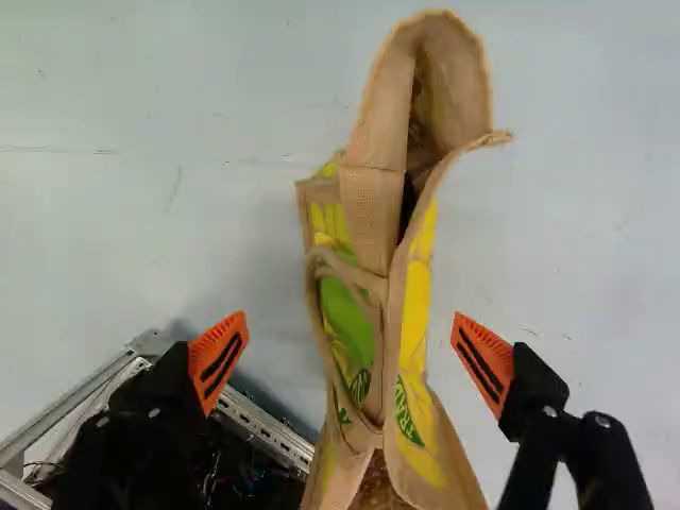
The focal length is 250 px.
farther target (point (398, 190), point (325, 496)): point (325, 496)
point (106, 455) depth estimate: 9.0 centimeters
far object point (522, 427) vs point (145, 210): point (145, 210)
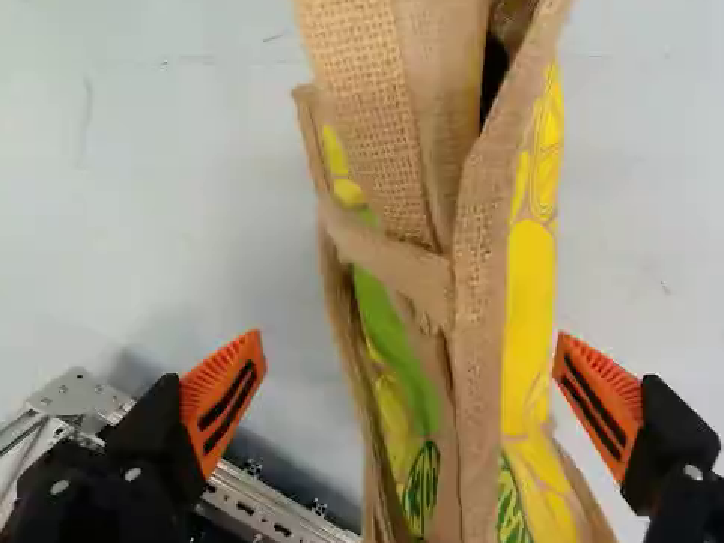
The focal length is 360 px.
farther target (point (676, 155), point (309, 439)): point (309, 439)
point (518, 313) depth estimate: 25.7 centimeters
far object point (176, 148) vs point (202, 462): point (176, 148)
